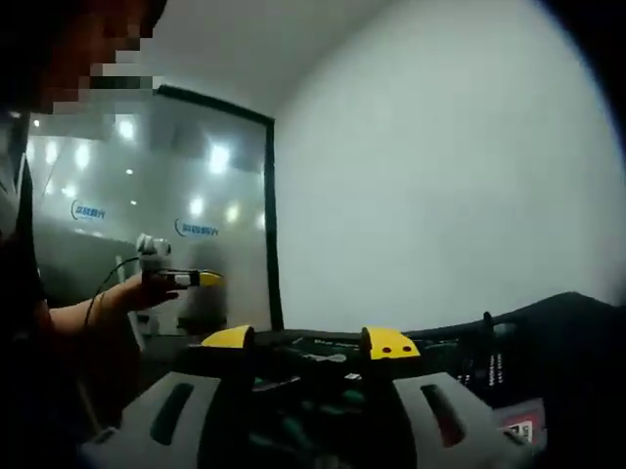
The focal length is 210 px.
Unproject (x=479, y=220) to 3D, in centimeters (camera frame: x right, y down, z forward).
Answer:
(45.8, -3.7, 42.3)

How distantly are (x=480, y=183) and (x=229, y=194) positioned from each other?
119.1 centimetres

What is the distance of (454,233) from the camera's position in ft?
1.590

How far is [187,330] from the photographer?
779mm

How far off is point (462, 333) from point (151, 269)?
61.5 cm

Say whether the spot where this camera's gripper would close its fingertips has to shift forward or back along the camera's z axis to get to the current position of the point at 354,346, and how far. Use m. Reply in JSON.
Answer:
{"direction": "forward", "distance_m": 0.256}

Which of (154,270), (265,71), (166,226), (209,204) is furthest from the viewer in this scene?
(265,71)

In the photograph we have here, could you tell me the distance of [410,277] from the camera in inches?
22.74

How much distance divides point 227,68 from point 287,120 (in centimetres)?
63.6

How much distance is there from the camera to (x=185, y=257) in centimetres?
87.8

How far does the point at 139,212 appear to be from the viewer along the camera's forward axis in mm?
764

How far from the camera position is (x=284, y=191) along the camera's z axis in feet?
3.995

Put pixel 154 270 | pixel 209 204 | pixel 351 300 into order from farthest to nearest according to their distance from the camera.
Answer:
pixel 209 204 → pixel 351 300 → pixel 154 270

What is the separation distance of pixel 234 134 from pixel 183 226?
771mm

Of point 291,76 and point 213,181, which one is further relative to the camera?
point 291,76

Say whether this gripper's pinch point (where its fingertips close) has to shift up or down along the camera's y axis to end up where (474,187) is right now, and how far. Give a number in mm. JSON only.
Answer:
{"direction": "up", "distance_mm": 187}

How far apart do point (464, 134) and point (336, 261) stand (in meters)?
0.673

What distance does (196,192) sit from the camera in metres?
1.001

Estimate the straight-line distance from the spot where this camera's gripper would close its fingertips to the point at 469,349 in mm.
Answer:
245

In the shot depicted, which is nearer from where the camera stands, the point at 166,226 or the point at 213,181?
the point at 166,226

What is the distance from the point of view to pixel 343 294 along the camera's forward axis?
0.773 m

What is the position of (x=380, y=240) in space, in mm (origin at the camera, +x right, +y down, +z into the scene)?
(239, 24, 681)

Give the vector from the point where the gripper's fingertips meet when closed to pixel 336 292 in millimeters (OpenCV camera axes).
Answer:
(92, 180, 672)

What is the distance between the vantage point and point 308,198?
3.353 ft

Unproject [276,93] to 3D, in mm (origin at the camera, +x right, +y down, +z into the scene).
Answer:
(-281, -1138, 1375)

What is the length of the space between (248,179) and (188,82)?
3.117 ft

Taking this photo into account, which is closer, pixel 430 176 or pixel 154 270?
pixel 154 270
